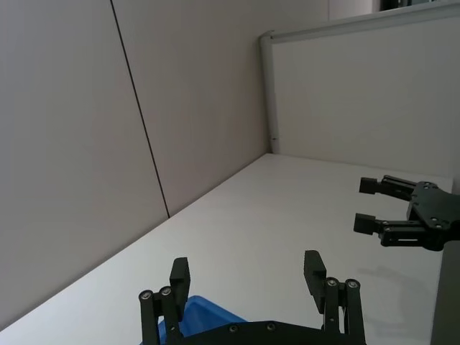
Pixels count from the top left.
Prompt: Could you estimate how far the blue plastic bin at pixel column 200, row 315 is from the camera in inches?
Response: 12.5 inches

